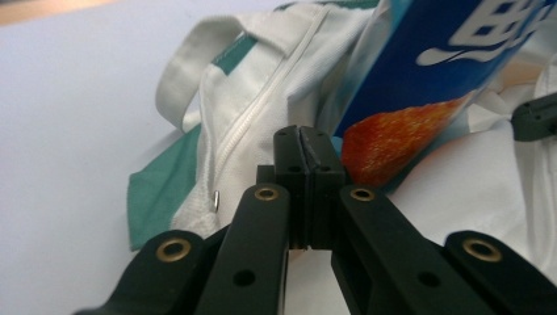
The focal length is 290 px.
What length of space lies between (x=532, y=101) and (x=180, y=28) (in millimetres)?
298

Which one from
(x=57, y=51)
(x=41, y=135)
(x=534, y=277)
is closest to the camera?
(x=534, y=277)

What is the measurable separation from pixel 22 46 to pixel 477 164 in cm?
34.1

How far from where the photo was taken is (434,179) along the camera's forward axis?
0.153 m

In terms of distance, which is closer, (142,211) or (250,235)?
(250,235)

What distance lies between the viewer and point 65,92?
0.217 metres

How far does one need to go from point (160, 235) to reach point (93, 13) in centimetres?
29.9

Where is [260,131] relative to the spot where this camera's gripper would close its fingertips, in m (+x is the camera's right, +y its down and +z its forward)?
(-0.013, -0.007, 0.022)

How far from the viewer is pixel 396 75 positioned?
10.2 centimetres

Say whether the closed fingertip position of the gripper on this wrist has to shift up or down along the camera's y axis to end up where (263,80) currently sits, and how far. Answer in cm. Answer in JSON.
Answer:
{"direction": "up", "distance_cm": 3.3}

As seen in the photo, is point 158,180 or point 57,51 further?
point 57,51

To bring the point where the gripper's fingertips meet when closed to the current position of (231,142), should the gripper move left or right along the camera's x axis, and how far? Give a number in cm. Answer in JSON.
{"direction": "left", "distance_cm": 2.6}

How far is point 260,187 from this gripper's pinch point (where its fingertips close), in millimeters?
31

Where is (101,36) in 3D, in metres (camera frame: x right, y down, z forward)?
(-0.160, -0.110, 0.256)

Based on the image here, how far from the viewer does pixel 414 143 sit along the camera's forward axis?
0.478 ft

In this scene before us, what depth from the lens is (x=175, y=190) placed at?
0.143 metres

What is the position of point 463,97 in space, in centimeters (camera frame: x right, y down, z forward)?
(8.1, -2.7, 12.5)

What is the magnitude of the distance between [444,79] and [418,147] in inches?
2.06

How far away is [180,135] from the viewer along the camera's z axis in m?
0.215

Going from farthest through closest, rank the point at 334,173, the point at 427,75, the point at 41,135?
the point at 41,135 → the point at 427,75 → the point at 334,173

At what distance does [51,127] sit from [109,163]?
0.052 m

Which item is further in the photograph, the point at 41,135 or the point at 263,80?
the point at 41,135

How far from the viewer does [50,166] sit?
0.185 metres

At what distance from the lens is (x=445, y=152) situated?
0.525ft

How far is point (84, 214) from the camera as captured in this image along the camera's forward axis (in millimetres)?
173

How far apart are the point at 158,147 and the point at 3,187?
9.1 centimetres

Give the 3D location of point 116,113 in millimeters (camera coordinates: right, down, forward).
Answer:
(-123, -34, 215)
